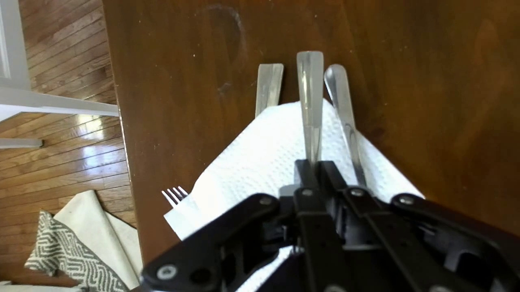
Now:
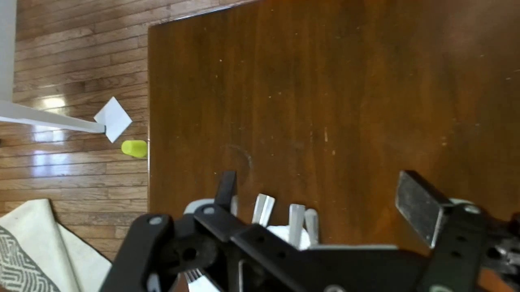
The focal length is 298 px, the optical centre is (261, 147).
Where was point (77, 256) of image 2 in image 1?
[128, 241]
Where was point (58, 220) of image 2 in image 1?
[105, 209]
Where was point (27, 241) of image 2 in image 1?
[82, 233]
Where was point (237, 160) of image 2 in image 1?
[220, 26]
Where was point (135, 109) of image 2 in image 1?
hidden
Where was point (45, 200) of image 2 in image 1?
[91, 191]
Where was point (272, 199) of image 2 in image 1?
[280, 67]
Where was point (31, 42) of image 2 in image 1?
[51, 39]
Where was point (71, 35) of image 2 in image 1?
[84, 23]
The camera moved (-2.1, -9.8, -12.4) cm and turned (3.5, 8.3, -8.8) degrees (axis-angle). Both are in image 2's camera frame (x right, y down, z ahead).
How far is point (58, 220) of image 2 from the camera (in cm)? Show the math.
Same point in image 1: (105, 209)
Lens distortion: small
Without the rotation = (105, 209) rotated by (-3.5, -8.3, 8.8) degrees = (32, 204)
Parallax in x = 32 − 58 = -26 px
Pixels from centre = 32 − 261 = -229 px
Depth = (focal length × move right − pixels from centre × move ahead) ÷ parallax = (298 × (-2.1) − (-229) × (-12.4)) ÷ (-26) = (-625.8 − 2839.6) ÷ (-26) = -3465.4 ÷ (-26) = 133.3 cm
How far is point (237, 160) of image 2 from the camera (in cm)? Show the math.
Same point in image 1: (220, 26)
Lens distortion: small
Without the rotation = (220, 26) rotated by (-3.5, -8.3, 8.8) degrees = (194, 36)
Parallax in y = 36 − 160 = -124 px
Pixels from centre = 36 − 147 = -111 px
Depth = (focal length × move down − pixels from centre × move ahead) ÷ parallax = (298 × (-9.8) − (-111) × (-12.4)) ÷ (-124) = (-2920.4 − 1376.4) ÷ (-124) = -4296.8 ÷ (-124) = 34.7 cm
